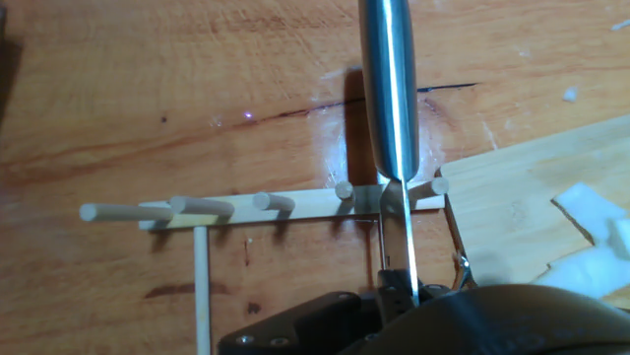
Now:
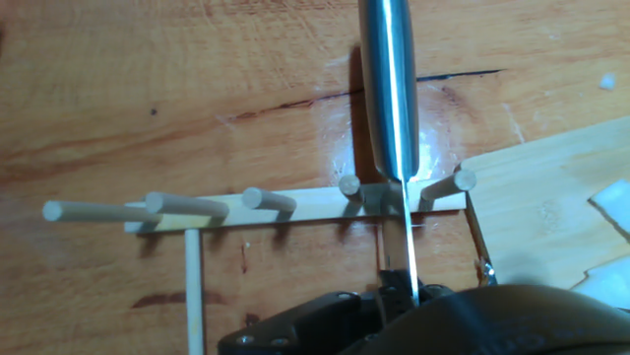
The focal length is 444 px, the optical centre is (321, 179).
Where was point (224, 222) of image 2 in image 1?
[230, 220]
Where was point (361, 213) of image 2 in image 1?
[352, 212]
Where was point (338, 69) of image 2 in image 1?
[331, 82]
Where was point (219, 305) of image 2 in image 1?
[223, 295]
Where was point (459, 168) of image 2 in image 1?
[439, 171]
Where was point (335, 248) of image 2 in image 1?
[329, 243]
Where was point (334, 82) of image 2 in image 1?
[328, 93]
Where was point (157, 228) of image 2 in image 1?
[168, 225]
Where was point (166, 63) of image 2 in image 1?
[175, 75]
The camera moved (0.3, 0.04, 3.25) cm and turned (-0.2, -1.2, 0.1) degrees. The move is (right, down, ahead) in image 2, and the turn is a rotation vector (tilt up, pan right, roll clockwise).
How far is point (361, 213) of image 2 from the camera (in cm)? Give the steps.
In image 1: (352, 212)
Lens distortion: small
Corrected for the turn = (352, 212) rotated by (0.2, 1.2, -0.1) degrees = (361, 210)
Parallax in y = 210 - 213 = -3 px, too small to triangulate
Estimated depth: about 27.3 cm
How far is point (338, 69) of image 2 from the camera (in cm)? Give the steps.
In image 1: (331, 82)
Lens distortion: small
Corrected for the turn = (331, 82) rotated by (0.2, 1.2, -0.1) degrees = (340, 80)
Parallax in y = 80 - 69 = 11 px
Pixels from centre = 80 - 179 = -99 px
Depth = (focal length * move down - pixels from centre * move ahead) / parallax = (444 * 0.04 - (-99) * 3.25) / 11 = (17.76 - (-321.75)) / 11 = 339.51 / 11 = 30.9 cm
